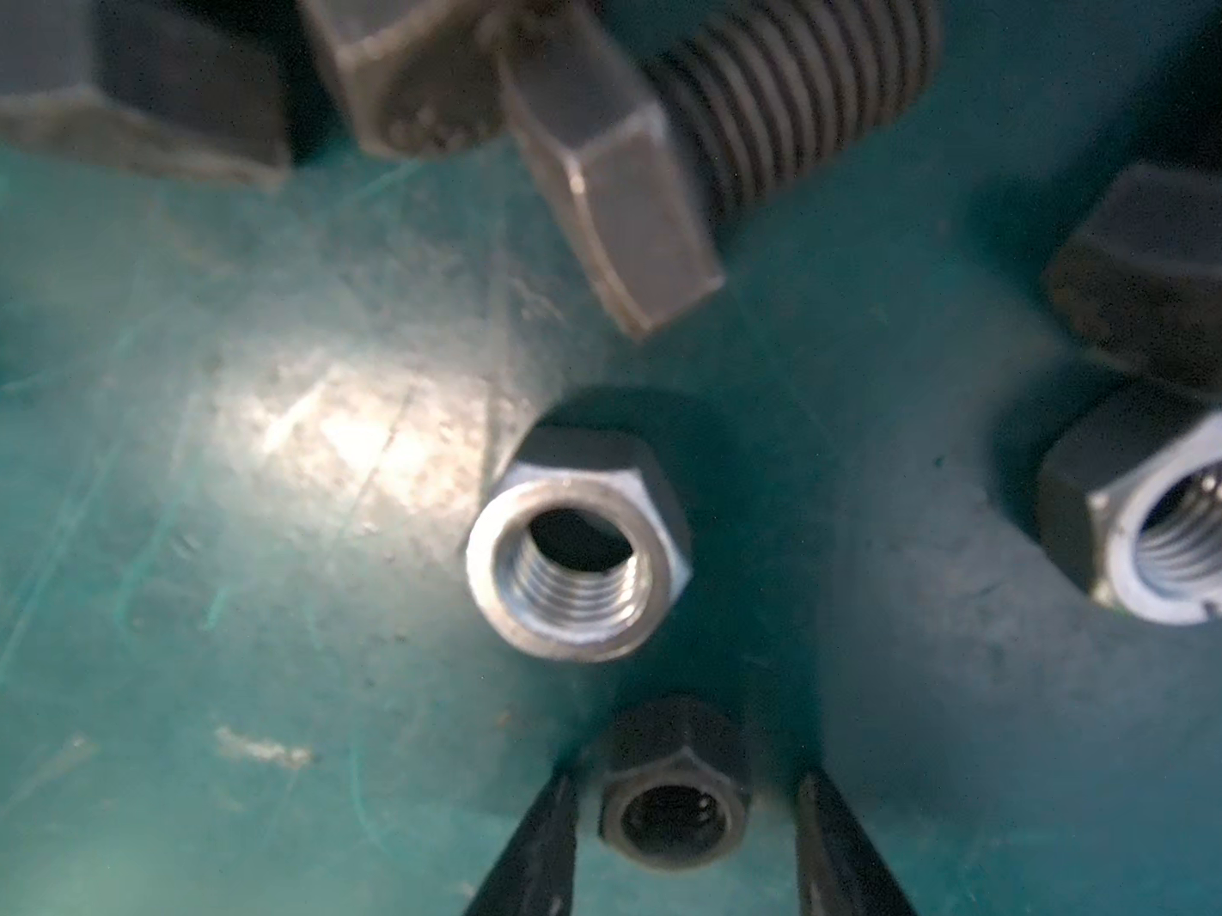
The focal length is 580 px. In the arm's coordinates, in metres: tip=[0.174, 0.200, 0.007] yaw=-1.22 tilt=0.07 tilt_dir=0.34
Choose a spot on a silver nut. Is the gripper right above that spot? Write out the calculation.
Silver nut: at (1182, 564)
Where the gripper would land: (669, 824)
Error right in the image ≈ 0.060 m
Error up in the image ≈ 0.050 m
Image right, in the arm's axes = (cos(yaw), sin(yaw)) = (cos(-1.22), sin(-1.22)) = (0.344, -0.939)
Image up, in the arm's axes = (-sin(yaw), cos(yaw)) = (0.939, 0.344)
Move = error right × image right + error up × image up = 0.060 × (0.344, -0.939) + 0.050 × (0.939, 0.344) = (0.068, -0.039) m
Goal = tip + move = (0.174, 0.200) + (0.068, -0.039) = (0.242, 0.161) m
Length of the move = √(0.068² + (-0.039)²) = 0.078 m
Lined up (within 0.02 m)? 0.078 ≥ 0.02, so no
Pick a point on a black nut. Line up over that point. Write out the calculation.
Black nut: at (672, 767)
Where the gripper would land: (669, 824)
Error right in the image ≈ -0.001 m
Error up in the image ≈ 0.025 m
Image right, in the arm's axes = (cos(yaw), sin(yaw)) = (cos(-1.22), sin(-1.22)) = (0.344, -0.939)
Image up, in the arm's axes = (-sin(yaw), cos(yaw)) = (0.939, 0.344)
Move = error right × image right + error up × image up = -0.001 × (0.344, -0.939) + 0.025 × (0.939, 0.344) = (0.023, 0.010) m
Goal = tip + move = (0.174, 0.200) + (0.023, 0.010) = (0.197, 0.210) m
Length of the move = √(0.023² + 0.010²) = 0.025 m
Lined up already (within 0.02 m)? 0.025 ≥ 0.02, so no
